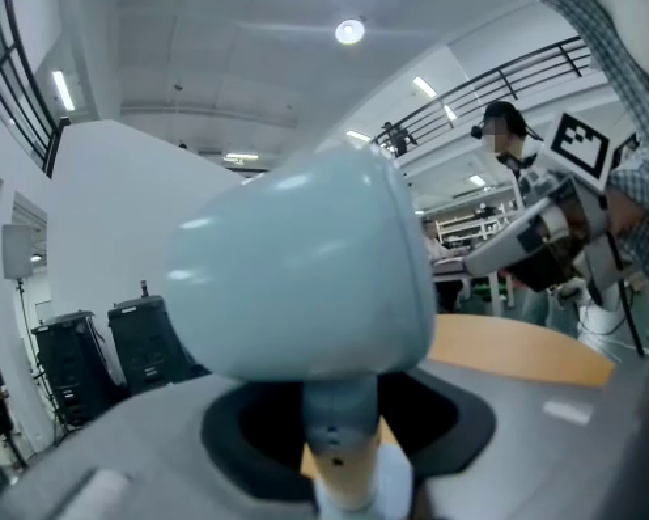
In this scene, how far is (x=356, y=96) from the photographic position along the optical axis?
359.9 centimetres

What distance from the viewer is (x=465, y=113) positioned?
103.59 inches

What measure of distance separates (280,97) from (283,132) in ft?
4.017

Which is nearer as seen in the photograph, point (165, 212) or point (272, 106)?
point (165, 212)

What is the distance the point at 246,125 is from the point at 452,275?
19.300ft

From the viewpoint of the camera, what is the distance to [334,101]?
3.948 m

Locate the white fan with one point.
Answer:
(293, 271)

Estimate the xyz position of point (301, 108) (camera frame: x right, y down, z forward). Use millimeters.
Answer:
(-652, -3993, 4419)

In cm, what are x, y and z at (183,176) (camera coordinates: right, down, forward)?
(-180.4, -105.7, 212.7)

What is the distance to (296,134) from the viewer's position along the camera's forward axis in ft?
16.815

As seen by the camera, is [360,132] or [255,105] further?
[360,132]

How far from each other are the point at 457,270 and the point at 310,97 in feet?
17.072

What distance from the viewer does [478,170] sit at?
3.420 meters

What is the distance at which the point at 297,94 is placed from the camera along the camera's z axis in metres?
3.980

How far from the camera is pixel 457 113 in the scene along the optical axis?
9.549 ft

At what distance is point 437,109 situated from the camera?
2936 mm

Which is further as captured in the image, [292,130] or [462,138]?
[292,130]

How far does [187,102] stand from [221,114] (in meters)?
0.895
